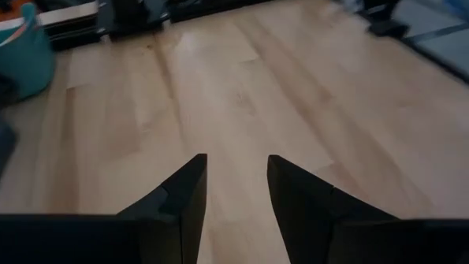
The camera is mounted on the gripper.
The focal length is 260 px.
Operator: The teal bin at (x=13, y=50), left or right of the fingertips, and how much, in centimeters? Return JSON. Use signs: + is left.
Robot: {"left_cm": 26.1}
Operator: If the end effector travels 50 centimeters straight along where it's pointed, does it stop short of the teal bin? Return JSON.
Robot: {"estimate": false}
